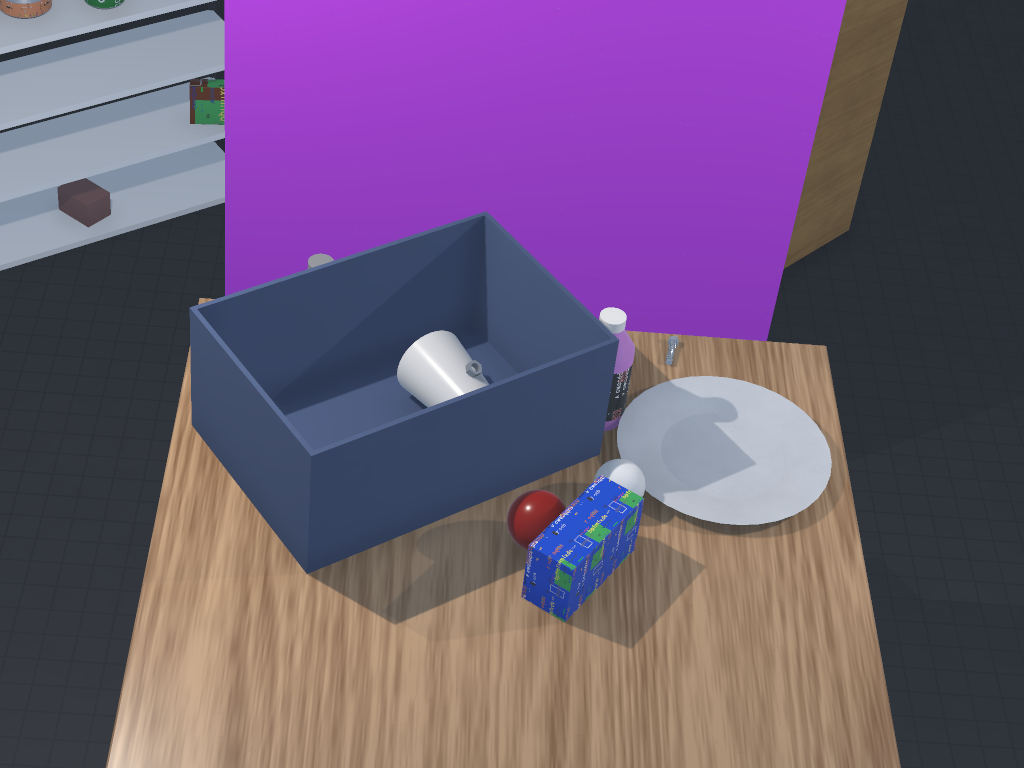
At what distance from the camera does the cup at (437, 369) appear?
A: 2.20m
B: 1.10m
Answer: A: 2.20m
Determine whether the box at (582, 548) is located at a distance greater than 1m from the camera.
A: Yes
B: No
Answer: A: Yes
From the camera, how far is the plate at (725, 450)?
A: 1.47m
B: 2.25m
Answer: B: 2.25m
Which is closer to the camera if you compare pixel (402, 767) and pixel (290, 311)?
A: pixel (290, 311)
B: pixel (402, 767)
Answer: B: pixel (402, 767)
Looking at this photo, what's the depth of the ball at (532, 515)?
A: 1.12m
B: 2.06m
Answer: B: 2.06m
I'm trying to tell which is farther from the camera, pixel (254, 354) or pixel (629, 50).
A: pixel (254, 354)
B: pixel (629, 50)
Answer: B: pixel (629, 50)
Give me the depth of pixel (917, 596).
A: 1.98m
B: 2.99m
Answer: B: 2.99m
